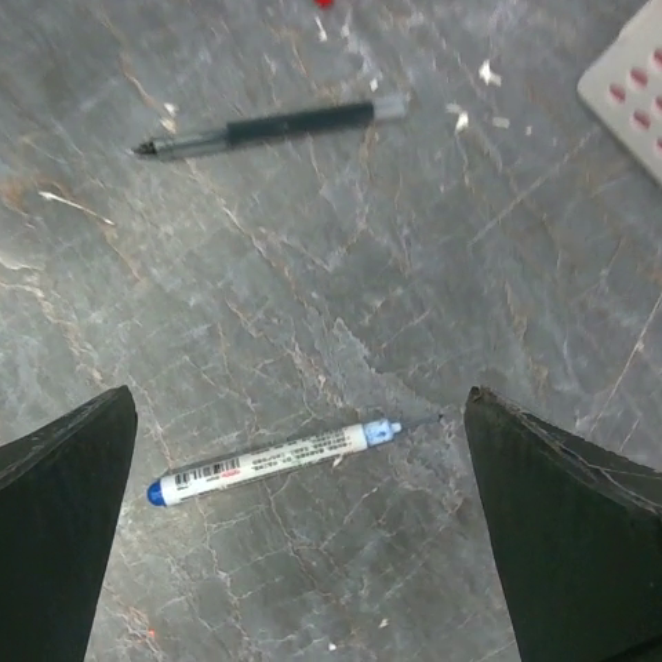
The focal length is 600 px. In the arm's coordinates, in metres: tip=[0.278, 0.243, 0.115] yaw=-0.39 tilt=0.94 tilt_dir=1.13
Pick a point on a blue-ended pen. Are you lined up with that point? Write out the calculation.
Blue-ended pen: at (229, 472)
Spot straight below the gripper: (285, 385)
Offset right in the picture ~ -0.023 m
Offset up in the picture ~ -0.036 m
Picture right, in the arm's axes = (cos(yaw), sin(yaw)) = (cos(-0.39), sin(-0.39)) = (0.925, -0.380)
Picture up, in the arm's axes = (-sin(yaw), cos(yaw)) = (0.380, 0.925)
Move = offset right * picture right + offset up * picture up = -0.023 * (0.925, -0.380) + (-0.036) * (0.380, 0.925) = (-0.035, -0.025) m
Goal = tip + move = (0.278, 0.243) + (-0.035, -0.025) = (0.243, 0.218) m
Length of the move = sqrt((-0.035)**2 + (-0.025)**2) = 0.043 m
Lined up (within 0.02 m)? 0.043 >= 0.02, so no
